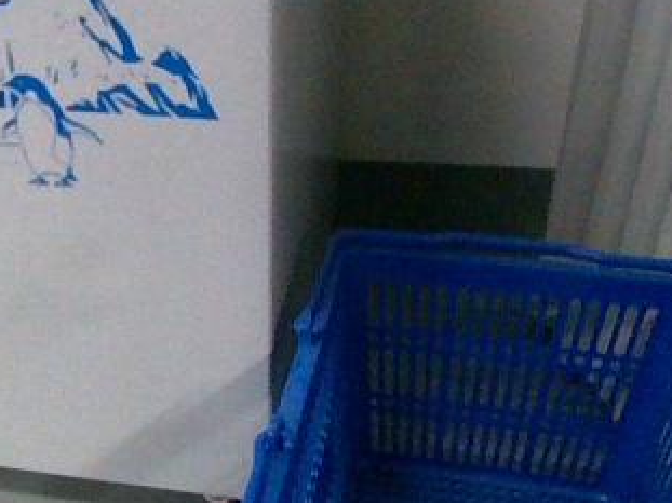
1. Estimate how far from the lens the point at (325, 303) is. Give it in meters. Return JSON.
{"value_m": 0.686}
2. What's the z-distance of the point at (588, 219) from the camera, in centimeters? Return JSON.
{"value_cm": 105.4}
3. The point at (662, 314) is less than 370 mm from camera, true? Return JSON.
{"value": false}
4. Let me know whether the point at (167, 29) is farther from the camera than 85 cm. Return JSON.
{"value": false}
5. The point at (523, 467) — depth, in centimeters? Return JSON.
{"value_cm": 83.5}
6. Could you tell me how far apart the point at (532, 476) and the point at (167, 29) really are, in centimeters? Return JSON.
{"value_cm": 54.7}
